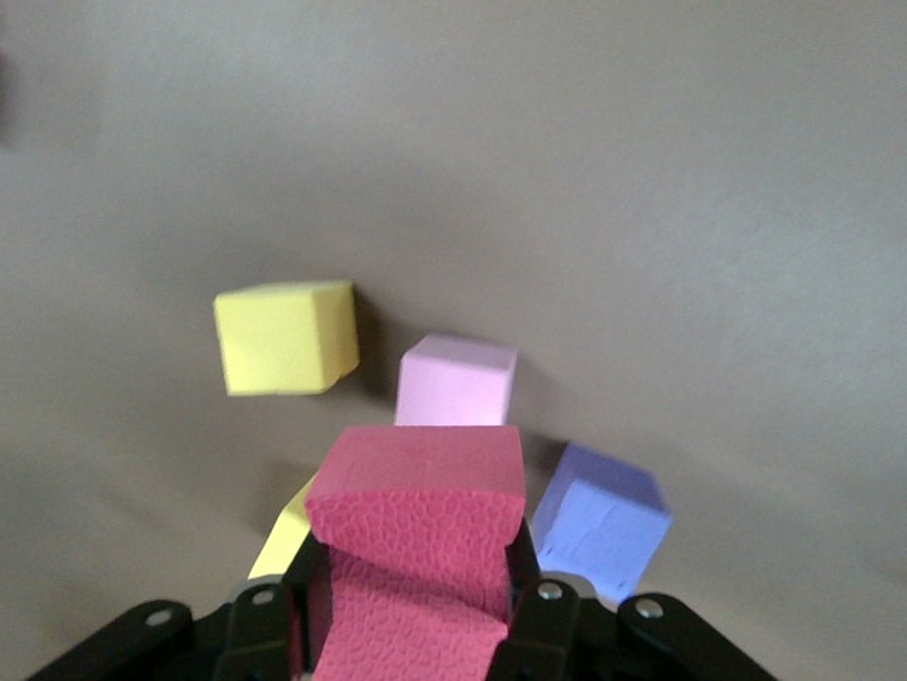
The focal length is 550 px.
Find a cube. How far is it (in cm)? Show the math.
Position in the image: (288, 334)
Opposite edges: (220, 345), (354, 332)
Size in pixels = √((354 - 220)² + (345 - 332)²) = 135 px
True size ≈ 8.3 cm
Depth = focal length × true size / size in pixels = 550 × 8.3 / 135 = 33.8 cm
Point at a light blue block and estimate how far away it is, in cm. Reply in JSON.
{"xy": [603, 514], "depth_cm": 30.8}
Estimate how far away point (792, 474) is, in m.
0.343
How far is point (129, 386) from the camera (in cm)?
41.6
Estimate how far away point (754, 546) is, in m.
0.358
